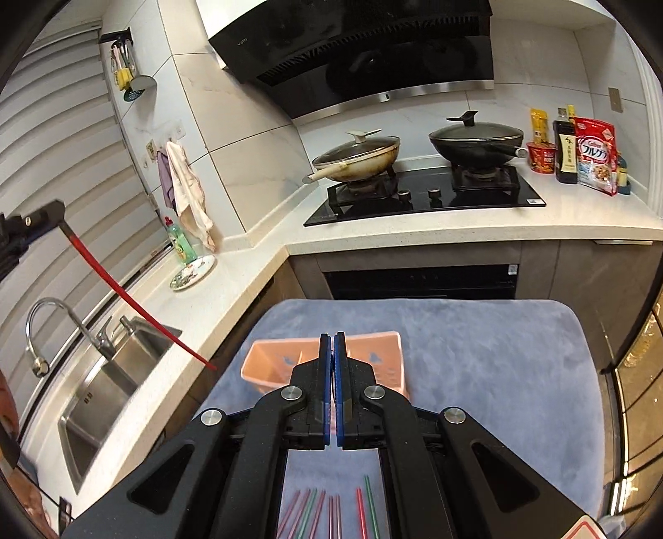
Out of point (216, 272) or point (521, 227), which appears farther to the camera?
point (216, 272)

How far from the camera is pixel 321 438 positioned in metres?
0.065

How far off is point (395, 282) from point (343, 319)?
27.8cm

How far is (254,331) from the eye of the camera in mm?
567

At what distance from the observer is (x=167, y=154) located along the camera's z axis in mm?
680

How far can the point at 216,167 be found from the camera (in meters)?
0.687

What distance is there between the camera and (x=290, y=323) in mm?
556

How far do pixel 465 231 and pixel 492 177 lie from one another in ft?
1.044

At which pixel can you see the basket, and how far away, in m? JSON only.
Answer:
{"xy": [265, 365], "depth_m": 0.320}

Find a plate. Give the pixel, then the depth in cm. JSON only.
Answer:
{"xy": [193, 274], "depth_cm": 82.0}

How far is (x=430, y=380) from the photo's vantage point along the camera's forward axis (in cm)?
34.7

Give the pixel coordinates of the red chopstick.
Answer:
(124, 297)

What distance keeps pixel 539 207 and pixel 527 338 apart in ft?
1.322

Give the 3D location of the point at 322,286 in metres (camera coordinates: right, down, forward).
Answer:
(-0.034, 0.027, 0.849)

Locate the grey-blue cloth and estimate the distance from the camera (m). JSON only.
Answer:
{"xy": [477, 365], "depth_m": 0.336}

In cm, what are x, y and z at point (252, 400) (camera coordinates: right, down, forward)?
(-14.5, 22.0, 41.0)

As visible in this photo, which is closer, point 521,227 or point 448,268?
point 521,227

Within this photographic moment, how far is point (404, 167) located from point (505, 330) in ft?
2.827

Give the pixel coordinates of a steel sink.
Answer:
[108, 373]

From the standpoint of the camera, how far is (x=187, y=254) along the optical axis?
3.062ft

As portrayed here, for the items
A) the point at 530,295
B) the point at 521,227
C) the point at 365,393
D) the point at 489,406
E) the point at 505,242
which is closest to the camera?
the point at 365,393

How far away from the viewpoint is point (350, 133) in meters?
0.761

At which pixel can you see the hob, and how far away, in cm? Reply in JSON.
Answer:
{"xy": [423, 195], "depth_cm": 74.0}
